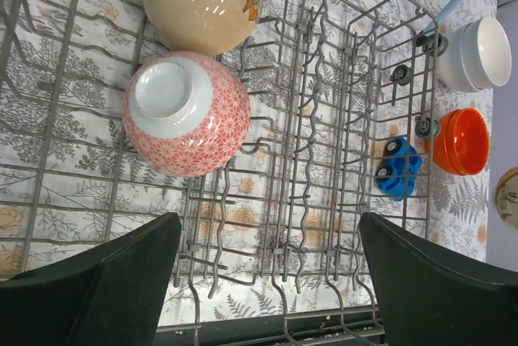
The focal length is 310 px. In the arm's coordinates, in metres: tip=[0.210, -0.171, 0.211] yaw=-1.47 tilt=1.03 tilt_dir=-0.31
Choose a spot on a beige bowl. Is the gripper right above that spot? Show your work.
Beige bowl: at (203, 27)
Going straight down, the gripper lands at: (167, 200)
Offset right in the image ≈ 0.009 m
Offset up in the image ≈ 0.151 m
Image right, in the arm's axes = (cos(yaw), sin(yaw)) = (cos(-1.47), sin(-1.47)) = (0.101, -0.995)
Image up, in the arm's axes = (-sin(yaw), cos(yaw)) = (0.995, 0.101)
Move = offset right × image right + offset up × image up = 0.009 × (0.101, -0.995) + 0.151 × (0.995, 0.101) = (0.151, 0.006) m
Target = tip + move = (0.210, -0.171) + (0.151, 0.006) = (0.361, -0.165) m
Length of the move = √(0.151² + 0.006²) = 0.151 m
Lined up (within 0.02 m)? 0.151 ≥ 0.02, so no
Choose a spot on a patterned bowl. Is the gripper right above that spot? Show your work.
Patterned bowl: at (186, 99)
Going straight down, the gripper lands at: (167, 200)
Offset right in the image ≈ -0.011 m (as if seen from straight overhead; perspective puts the point's pixel right of the landing spot)
Offset up in the image ≈ 0.081 m
Image right, in the arm's axes = (cos(yaw), sin(yaw)) = (cos(-1.47), sin(-1.47)) = (0.101, -0.995)
Image up, in the arm's axes = (-sin(yaw), cos(yaw)) = (0.995, 0.101)
Move = offset right × image right + offset up × image up = -0.011 × (0.101, -0.995) + 0.081 × (0.995, 0.101) = (0.079, 0.019) m
Target = tip + move = (0.210, -0.171) + (0.079, 0.019) = (0.289, -0.152) m
Length of the move = √(0.079² + 0.019²) = 0.081 m
Lined up (within 0.02 m)? 0.081 ≥ 0.02, so no
